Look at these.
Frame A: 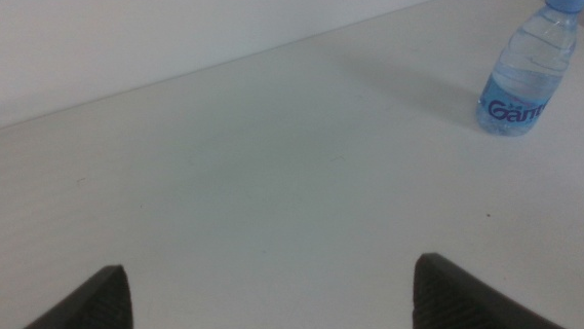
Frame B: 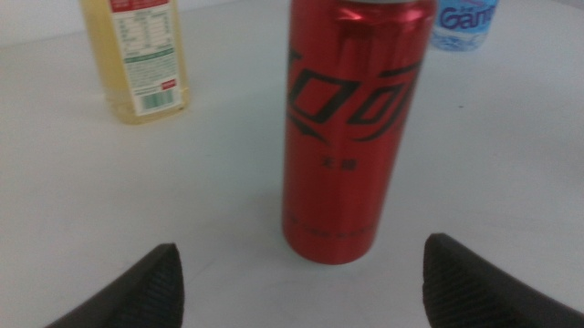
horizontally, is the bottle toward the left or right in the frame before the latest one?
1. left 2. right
2
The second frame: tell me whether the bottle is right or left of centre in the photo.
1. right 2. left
2
